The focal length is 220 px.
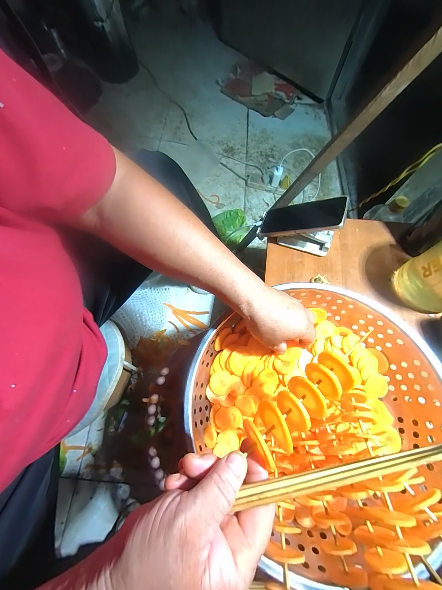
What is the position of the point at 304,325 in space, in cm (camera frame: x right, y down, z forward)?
(10.8, 3.9, 27.7)

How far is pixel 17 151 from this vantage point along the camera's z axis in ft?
0.458

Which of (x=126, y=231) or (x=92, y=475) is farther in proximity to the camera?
(x=92, y=475)

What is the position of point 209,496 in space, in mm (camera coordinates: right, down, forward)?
(-8, 133, 142)

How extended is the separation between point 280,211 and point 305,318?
0.297 metres

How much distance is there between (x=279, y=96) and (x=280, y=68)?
140mm

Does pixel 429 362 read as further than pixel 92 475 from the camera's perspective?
No

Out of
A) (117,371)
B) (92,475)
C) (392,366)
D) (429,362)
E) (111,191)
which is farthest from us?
(92,475)

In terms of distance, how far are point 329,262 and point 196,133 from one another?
3.097 ft

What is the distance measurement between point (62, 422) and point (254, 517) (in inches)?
9.91

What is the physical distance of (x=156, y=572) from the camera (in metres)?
0.119

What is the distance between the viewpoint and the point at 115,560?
0.130 meters

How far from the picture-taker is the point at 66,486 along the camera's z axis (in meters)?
0.550

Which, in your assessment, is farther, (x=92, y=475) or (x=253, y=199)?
(x=253, y=199)

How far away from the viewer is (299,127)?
41.19 inches

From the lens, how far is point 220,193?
0.875 metres

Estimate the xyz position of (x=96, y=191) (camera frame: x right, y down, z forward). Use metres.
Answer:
(-0.112, -0.093, 0.193)

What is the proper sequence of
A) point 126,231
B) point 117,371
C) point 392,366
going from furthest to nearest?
point 117,371
point 392,366
point 126,231

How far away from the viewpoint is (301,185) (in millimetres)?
414

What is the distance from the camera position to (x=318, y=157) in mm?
350

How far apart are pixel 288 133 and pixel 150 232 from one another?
44.72 inches

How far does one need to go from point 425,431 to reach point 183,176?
19.50 inches

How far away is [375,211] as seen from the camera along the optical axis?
56.7 centimetres
